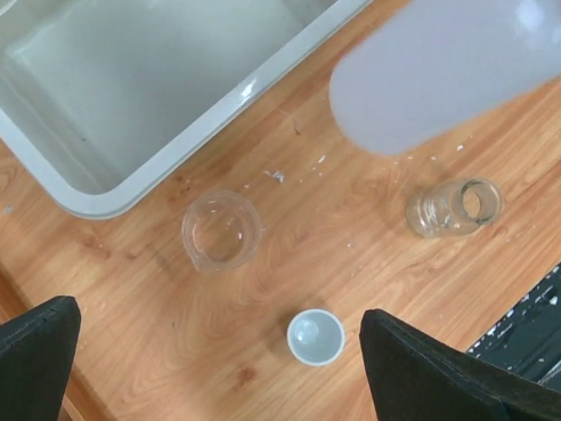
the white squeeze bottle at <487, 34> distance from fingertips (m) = 0.137
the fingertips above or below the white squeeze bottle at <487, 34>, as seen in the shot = below
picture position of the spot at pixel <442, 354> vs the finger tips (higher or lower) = lower
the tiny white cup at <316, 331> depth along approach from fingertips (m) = 0.128
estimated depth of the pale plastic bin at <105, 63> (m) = 0.420
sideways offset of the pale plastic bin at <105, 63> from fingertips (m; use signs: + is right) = -0.103
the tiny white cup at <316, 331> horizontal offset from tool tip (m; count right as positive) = 0.077
